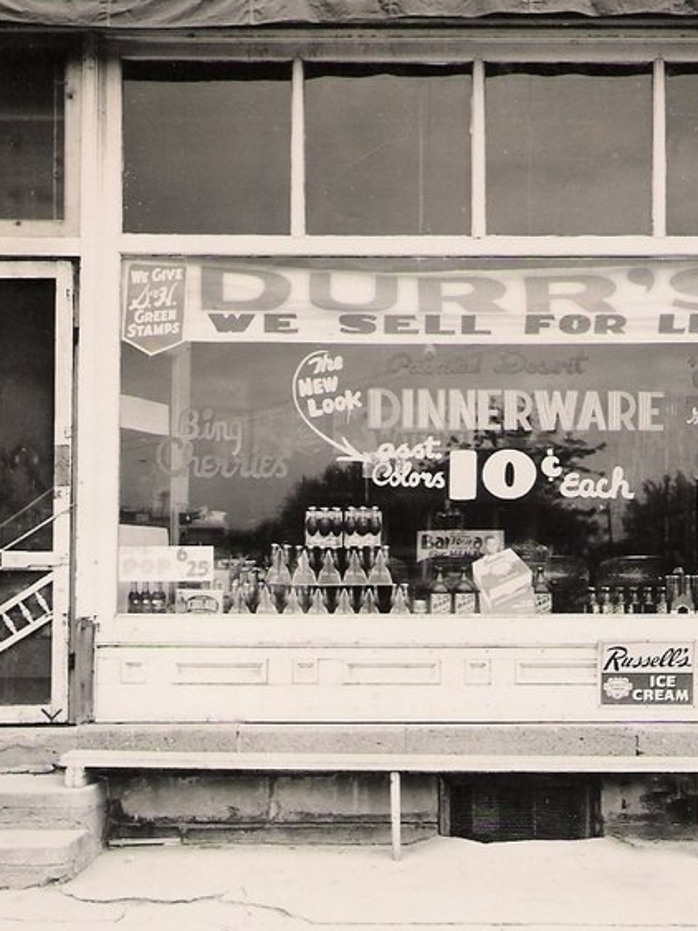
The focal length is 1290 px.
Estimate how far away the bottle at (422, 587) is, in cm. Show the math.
Endpoints: (423, 562), (424, 614)
Actual size ≈ 30.6 cm
Apparent size = sqrt((424 - 423)^2 + (614 - 562)^2) = 52 px
Depth = focal length * actual size / apparent size = 1290 * 30.6 / 52 = 759.1 cm
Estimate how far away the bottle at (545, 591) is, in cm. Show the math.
Endpoints: (543, 563), (544, 614)
Actual size ≈ 29.7 cm
Apparent size = sqrt((544 - 543)^2 + (614 - 563)^2) = 51 px
Depth = focal length * actual size / apparent size = 1290 * 29.7 / 51 = 751.2 cm
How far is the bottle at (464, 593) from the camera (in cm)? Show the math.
Endpoints: (465, 566), (466, 614)
Actual size ≈ 28.5 cm
Apparent size = sqrt((466 - 465)^2 + (614 - 566)^2) = 48 px
Depth = focal length * actual size / apparent size = 1290 * 28.5 / 48 = 765.9 cm
